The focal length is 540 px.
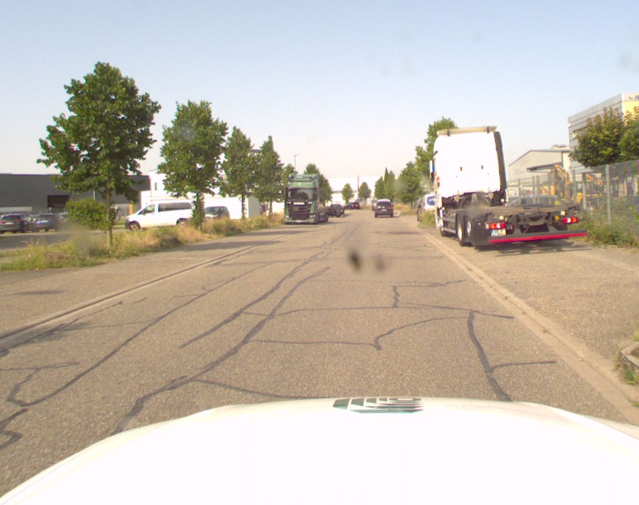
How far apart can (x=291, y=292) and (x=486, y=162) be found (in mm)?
12697

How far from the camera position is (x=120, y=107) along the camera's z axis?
15761 mm

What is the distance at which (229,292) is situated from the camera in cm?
930

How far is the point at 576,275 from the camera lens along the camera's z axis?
29.2 ft

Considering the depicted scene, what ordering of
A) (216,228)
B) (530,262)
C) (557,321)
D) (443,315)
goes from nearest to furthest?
(557,321) → (443,315) → (530,262) → (216,228)

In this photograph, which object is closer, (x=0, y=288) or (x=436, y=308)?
(x=436, y=308)

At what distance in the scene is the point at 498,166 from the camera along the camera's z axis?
19049 mm

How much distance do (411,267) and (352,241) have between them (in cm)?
818

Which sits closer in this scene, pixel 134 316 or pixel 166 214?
pixel 134 316

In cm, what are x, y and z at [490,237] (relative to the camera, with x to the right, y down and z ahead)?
(401, -34, 1222)

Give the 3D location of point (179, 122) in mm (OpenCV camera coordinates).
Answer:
(-5897, -5553, 23396)

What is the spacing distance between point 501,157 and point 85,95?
13753mm

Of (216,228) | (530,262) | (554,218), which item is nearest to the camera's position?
(530,262)

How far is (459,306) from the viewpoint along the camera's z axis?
7358 mm

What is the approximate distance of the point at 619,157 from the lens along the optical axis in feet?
55.8

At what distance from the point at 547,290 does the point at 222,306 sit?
4.79 metres

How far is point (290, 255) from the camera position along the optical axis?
602 inches

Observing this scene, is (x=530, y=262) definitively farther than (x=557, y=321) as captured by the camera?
Yes

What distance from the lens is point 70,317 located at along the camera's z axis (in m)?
8.40

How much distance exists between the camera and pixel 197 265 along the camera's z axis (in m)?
14.2

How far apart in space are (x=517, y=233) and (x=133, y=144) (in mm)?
11158

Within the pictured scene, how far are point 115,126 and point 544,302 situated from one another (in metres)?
13.1

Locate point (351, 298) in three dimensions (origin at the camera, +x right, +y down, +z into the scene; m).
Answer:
(0.52, 0.66, 8.12)
